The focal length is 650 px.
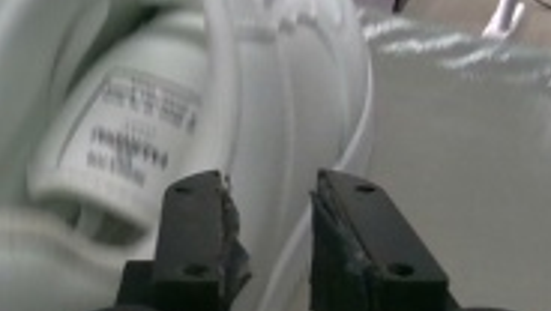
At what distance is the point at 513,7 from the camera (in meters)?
1.718

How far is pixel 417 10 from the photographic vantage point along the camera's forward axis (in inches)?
75.04

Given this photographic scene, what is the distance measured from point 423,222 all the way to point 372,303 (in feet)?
0.573

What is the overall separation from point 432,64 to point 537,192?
85mm

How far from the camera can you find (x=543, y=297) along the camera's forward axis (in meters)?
0.221

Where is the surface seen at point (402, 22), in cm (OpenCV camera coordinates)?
(6.1, -6.5, 32.9)

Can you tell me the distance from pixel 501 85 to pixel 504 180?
0.197 feet

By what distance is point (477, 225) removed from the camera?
244mm

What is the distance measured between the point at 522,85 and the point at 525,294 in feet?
0.375

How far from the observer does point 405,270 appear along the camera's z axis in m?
0.079

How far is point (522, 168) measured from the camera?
0.870ft

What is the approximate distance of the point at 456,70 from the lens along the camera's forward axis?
30.9 cm

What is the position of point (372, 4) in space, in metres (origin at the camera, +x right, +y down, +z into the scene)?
(0.265, -0.418, 1.863)

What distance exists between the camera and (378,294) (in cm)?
7.5

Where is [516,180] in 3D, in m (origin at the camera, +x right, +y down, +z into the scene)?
(0.092, 0.010, 0.260)

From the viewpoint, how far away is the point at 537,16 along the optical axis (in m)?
1.888
